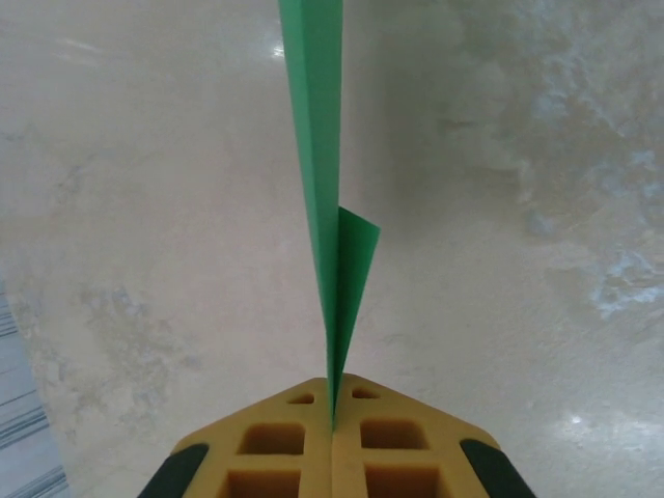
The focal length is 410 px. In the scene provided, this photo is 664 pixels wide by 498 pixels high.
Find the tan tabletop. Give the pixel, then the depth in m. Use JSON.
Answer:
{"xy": [540, 187], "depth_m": 0.138}

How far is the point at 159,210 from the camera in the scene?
253mm

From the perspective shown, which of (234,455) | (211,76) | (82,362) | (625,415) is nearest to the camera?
(234,455)

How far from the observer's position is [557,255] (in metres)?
0.139

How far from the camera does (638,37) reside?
11.7cm

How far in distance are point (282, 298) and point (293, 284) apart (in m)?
0.011

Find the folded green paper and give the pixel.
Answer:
(316, 156)

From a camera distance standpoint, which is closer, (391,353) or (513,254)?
(513,254)

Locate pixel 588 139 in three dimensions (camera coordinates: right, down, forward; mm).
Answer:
(83, -34, 128)

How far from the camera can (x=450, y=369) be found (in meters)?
0.168

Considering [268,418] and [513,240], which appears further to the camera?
[513,240]

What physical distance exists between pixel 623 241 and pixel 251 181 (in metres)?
0.158

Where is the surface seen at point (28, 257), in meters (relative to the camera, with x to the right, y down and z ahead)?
(-0.278, 0.011, 0.372)

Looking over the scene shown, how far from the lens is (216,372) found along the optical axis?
25.2 centimetres

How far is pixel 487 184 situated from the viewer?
147mm

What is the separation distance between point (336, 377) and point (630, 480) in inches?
5.36

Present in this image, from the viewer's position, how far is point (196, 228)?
0.777 ft

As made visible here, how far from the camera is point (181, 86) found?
222 millimetres

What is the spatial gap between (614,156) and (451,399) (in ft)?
0.360
